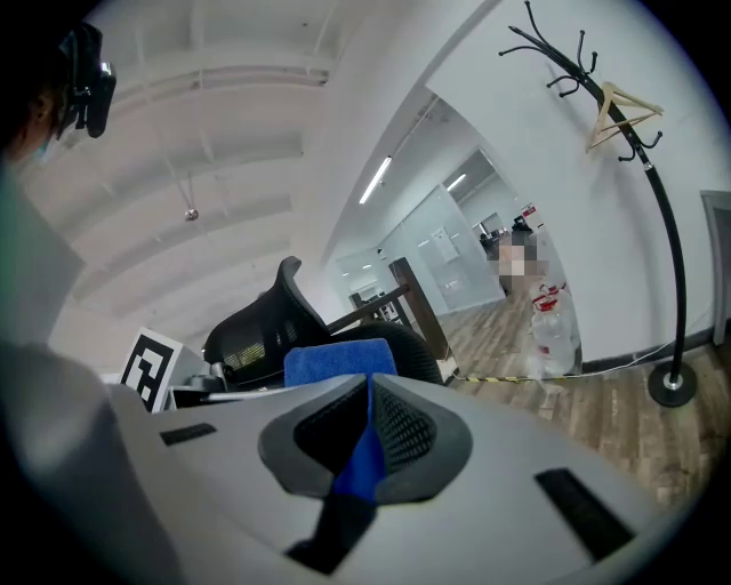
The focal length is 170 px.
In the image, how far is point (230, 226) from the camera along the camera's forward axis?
2.83m

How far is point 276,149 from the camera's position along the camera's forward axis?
6.638ft

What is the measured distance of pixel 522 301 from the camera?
7.190 feet

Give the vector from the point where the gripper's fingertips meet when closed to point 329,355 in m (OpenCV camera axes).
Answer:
(-0.028, 0.002, 0.035)

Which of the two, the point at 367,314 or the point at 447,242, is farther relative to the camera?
the point at 447,242

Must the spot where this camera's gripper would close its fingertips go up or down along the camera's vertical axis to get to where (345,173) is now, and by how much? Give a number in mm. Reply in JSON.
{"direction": "up", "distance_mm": 1356}

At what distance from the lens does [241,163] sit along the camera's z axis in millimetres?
1884

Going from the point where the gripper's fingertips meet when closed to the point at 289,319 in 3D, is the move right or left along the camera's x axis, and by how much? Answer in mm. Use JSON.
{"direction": "left", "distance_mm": 101}

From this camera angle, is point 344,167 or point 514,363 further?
point 344,167

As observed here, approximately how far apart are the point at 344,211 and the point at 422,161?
6.798 ft

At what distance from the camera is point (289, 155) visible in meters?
2.19

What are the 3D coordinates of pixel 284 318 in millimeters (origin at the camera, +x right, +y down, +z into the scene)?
(-119, 37, 225)

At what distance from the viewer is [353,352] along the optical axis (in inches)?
5.73

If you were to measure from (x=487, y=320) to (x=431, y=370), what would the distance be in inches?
108.57

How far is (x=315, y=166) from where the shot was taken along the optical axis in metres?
2.09

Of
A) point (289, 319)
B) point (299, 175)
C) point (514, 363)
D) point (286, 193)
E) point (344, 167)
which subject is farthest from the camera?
point (286, 193)

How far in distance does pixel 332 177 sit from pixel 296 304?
88.73 inches

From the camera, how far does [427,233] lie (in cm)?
342.3

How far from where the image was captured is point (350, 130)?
4.420ft

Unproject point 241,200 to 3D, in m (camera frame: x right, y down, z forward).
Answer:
(-2.350, -1.664, 2.509)

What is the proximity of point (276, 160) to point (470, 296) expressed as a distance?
4255 mm

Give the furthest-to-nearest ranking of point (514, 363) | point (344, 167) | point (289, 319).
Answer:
point (344, 167) → point (514, 363) → point (289, 319)

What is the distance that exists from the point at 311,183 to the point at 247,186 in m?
1.19

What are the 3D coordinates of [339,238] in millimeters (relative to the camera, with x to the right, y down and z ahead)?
(-505, -881, 2753)

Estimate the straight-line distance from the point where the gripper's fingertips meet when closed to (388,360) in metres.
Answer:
0.04

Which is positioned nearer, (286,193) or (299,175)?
(299,175)

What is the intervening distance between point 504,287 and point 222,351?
377.0cm
